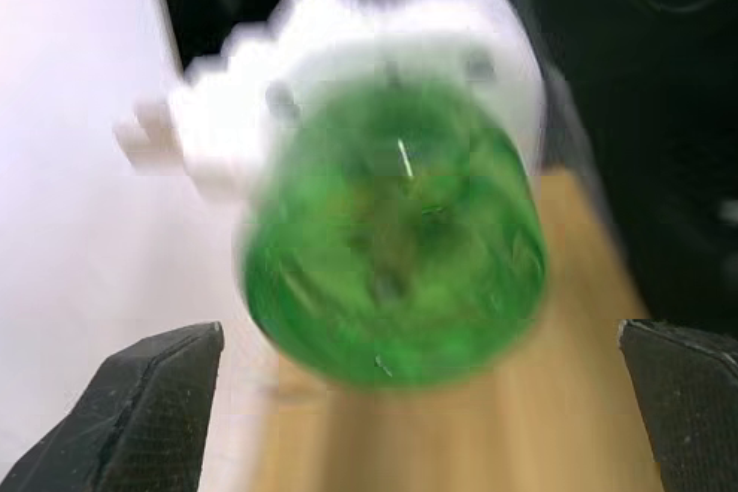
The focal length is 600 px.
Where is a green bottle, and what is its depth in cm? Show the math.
Position in the image: (395, 258)
Endpoints: (393, 84), (393, 386)
Span in pixels = 386 − 84 = 302 px
Real span ≈ 5.2 cm
Depth = focal length × real span / span in pixels = 600 × 5.2 / 302 = 10.3 cm
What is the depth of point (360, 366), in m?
0.10
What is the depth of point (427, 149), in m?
0.09
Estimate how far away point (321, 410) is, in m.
0.47
